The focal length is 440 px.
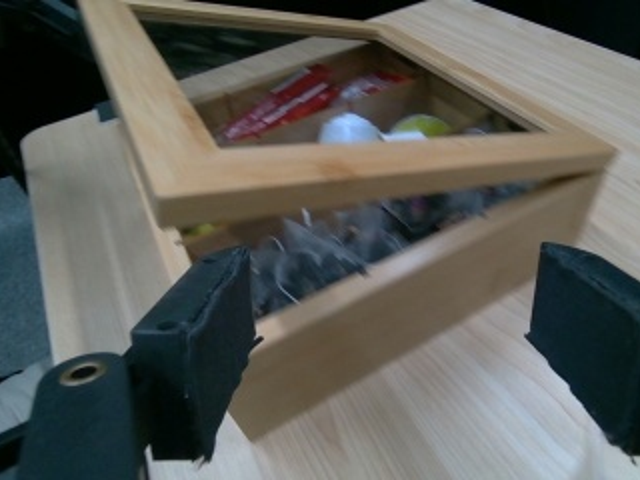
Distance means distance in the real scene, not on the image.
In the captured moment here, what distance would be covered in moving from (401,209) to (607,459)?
159 millimetres

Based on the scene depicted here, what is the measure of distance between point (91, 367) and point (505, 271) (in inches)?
8.87

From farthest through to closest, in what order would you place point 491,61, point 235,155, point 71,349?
point 491,61 > point 71,349 > point 235,155

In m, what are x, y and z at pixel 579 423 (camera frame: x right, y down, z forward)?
(0.130, 0.092, 0.207)

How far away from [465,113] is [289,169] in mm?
187

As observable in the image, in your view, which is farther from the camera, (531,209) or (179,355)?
(531,209)

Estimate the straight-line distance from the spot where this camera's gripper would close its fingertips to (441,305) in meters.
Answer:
0.13

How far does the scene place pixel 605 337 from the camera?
0.07m

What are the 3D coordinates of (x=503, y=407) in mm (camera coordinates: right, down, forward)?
(95, 87, 218)

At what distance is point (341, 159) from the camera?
0.568ft

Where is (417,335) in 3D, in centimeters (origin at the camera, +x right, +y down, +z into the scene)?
(5.4, 5.3, 23.9)

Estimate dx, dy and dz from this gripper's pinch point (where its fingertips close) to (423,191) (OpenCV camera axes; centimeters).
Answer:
(2.6, -2.7, 7.1)

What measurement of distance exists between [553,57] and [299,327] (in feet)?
1.51

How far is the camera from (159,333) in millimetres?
66

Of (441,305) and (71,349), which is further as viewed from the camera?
(71,349)

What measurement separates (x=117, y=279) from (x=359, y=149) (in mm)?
221

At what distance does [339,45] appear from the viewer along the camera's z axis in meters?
0.36

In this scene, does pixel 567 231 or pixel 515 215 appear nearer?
pixel 515 215

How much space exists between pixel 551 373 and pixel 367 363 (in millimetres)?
101

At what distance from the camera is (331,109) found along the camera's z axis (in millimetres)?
302

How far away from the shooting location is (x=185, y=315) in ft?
0.23

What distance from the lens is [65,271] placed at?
0.33 m

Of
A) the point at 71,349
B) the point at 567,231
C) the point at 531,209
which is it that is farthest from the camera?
the point at 71,349

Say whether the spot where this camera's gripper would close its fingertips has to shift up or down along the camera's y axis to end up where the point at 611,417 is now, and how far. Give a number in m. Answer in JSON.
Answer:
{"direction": "down", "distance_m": 0.024}

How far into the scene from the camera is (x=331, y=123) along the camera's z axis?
29.0cm

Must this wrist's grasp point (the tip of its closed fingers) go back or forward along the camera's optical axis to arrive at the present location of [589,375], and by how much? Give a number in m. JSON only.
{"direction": "back", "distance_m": 0.035}

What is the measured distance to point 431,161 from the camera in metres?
0.18
